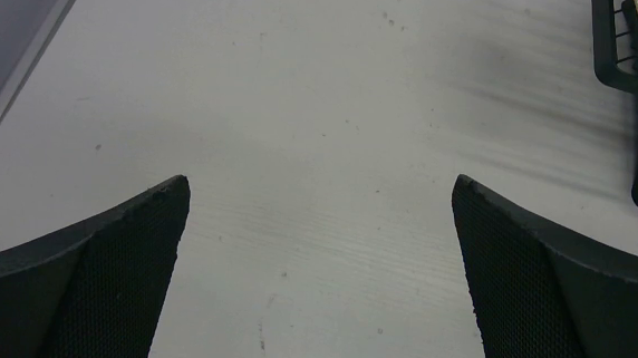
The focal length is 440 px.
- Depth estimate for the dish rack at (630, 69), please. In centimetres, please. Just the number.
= 31.3
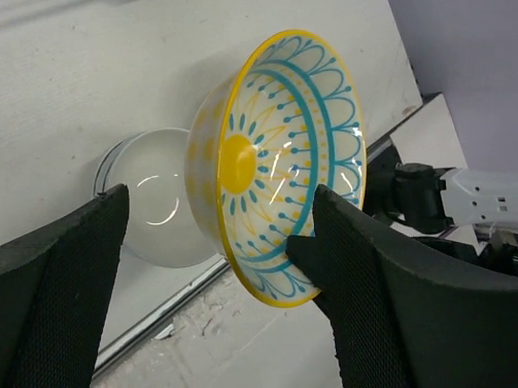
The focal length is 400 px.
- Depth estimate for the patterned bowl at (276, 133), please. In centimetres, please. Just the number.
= 22.7
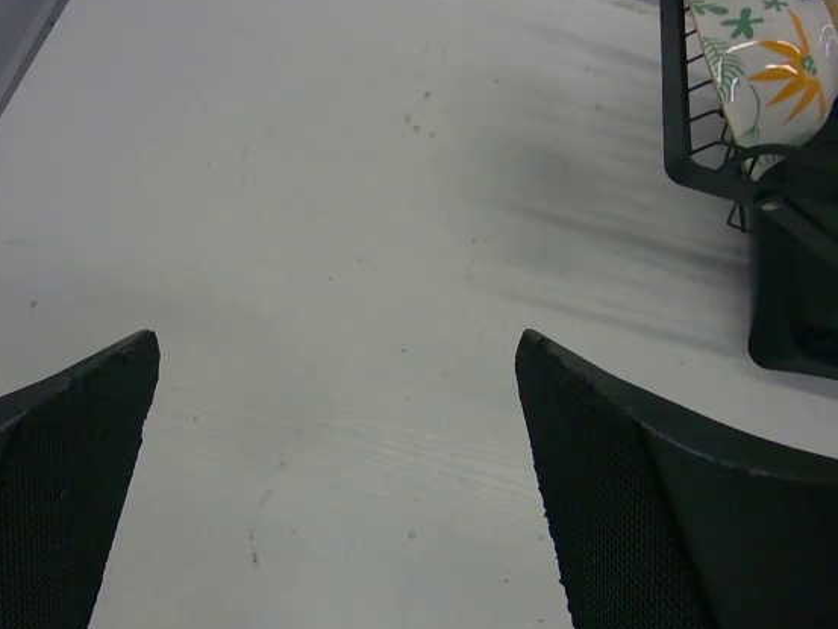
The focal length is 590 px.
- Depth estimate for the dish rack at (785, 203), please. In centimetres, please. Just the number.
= 30.8
